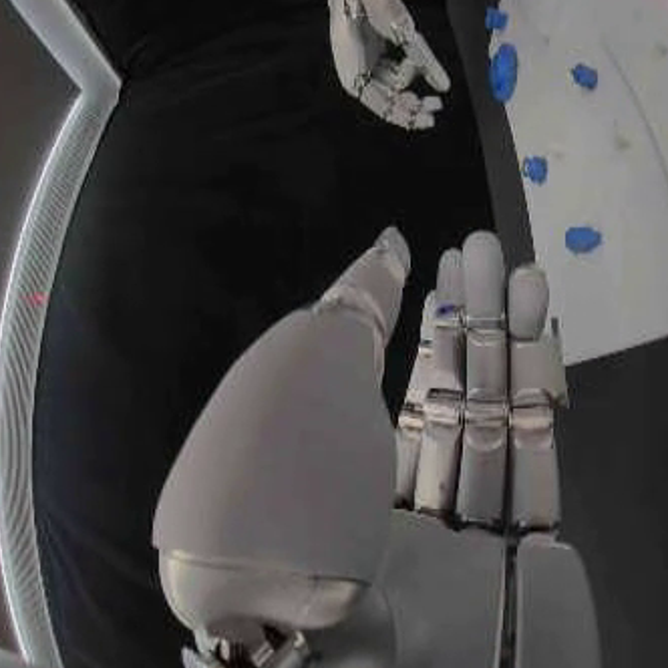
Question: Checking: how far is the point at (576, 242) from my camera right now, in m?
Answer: 0.151

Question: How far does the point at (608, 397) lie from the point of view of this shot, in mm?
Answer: 136

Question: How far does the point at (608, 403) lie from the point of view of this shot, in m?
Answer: 0.136

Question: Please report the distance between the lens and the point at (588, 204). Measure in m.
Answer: 0.146

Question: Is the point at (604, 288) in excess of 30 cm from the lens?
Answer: no

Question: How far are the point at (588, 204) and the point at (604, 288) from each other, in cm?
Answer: 5.6

